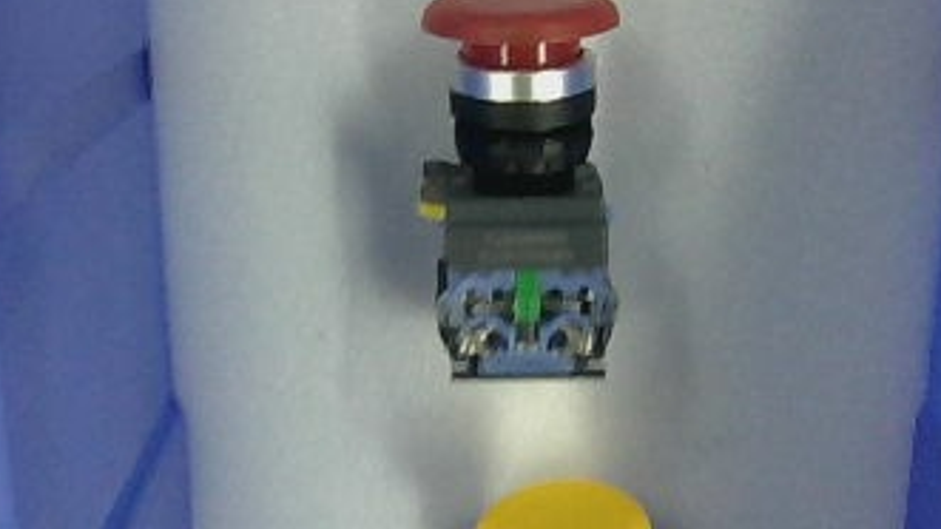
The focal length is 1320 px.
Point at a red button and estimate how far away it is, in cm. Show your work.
Pixel: (527, 27)
Endpoints: (425, 27), (612, 27)
Size in pixels = 612 - 425 = 187 px
Actual size ≈ 3.6 cm
Depth = focal length · actual size / size in pixels = 1320 · 3.6 / 187 = 25.4 cm
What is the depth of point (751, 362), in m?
0.304
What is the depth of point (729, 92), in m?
0.288
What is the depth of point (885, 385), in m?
0.306
